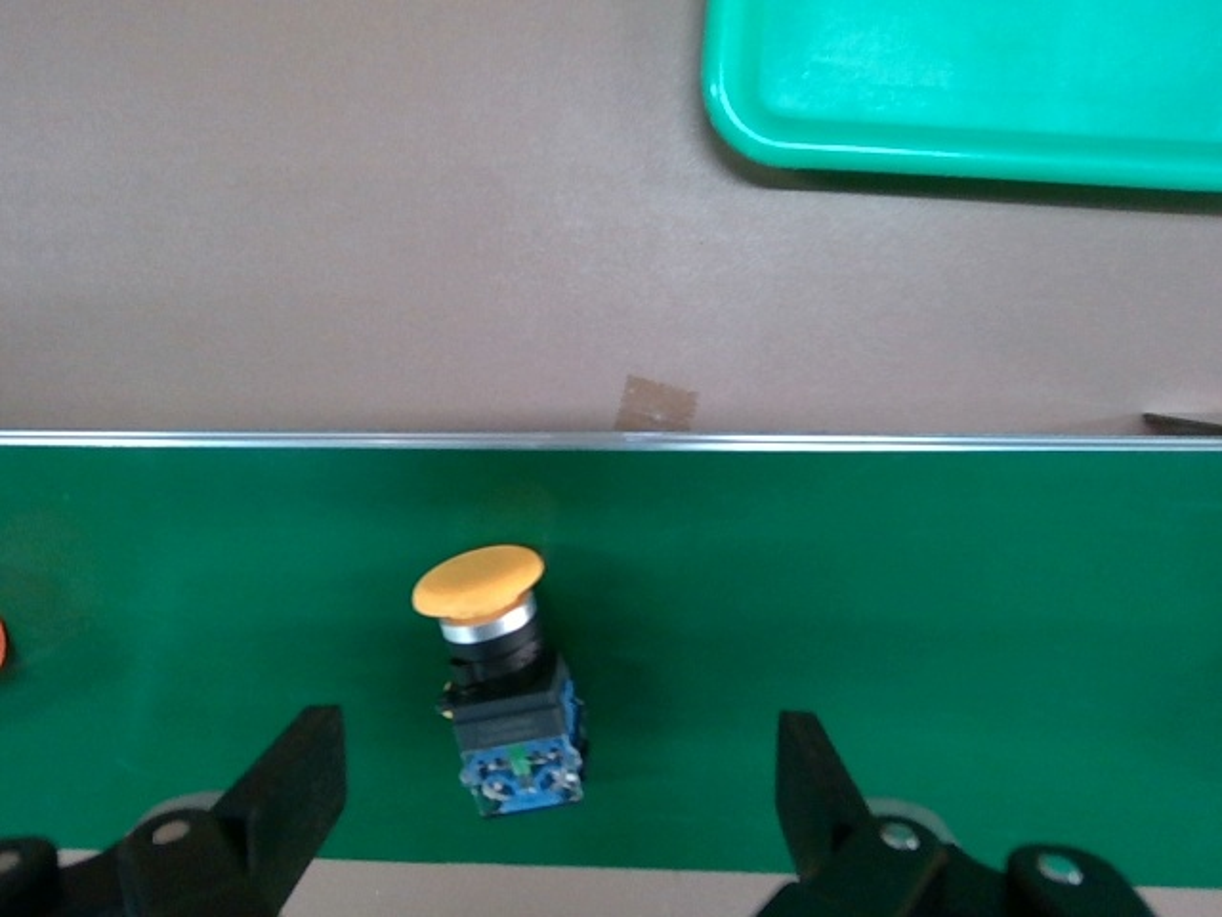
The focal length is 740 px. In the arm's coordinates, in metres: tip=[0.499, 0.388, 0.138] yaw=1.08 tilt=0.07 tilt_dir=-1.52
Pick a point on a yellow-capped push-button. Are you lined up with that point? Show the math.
Yellow-capped push-button: at (501, 660)
Where the gripper would land: (594, 613)
Offset right in the picture ≈ -0.023 m
Offset up in the picture ≈ 0.000 m
Picture right, in the arm's axes = (cos(yaw), sin(yaw)) = (cos(1.08), sin(1.08)) = (0.471, 0.882)
Picture up, in the arm's axes = (-sin(yaw), cos(yaw)) = (-0.882, 0.471)
Move = offset right × picture right + offset up × picture up = -0.023 × (0.471, 0.882) + 0.000 × (-0.882, 0.471) = (-0.011, -0.020) m
Goal = tip + move = (0.499, 0.388) + (-0.011, -0.020) = (0.488, 0.368) m
Length of the move = √((-0.011)² + (-0.020)²) = 0.023 m
Lined up (within 0.02 m)? 0.023 ≥ 0.02, so no
